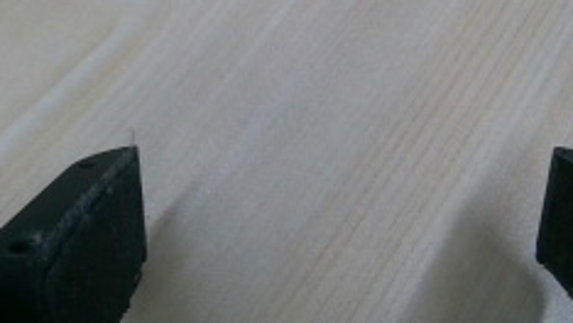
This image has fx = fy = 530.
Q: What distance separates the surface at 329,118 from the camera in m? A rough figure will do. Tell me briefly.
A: That's 0.12 m.
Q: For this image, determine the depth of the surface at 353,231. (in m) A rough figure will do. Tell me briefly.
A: Depth: 0.11 m.
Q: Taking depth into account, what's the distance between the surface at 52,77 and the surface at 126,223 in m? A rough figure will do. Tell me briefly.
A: It comes to 0.06 m.
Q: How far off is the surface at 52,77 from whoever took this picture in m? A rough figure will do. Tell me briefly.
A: It's roughly 0.12 m from the lens.
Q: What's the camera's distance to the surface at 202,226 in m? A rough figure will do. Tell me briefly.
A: Approximately 0.11 m.
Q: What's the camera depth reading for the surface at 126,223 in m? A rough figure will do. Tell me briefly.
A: The camera is 0.08 m from the surface at 126,223.
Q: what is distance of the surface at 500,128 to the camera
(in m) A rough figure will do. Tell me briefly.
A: Approximately 0.12 m.
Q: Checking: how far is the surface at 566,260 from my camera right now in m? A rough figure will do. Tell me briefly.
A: I'd say 0.09 m.
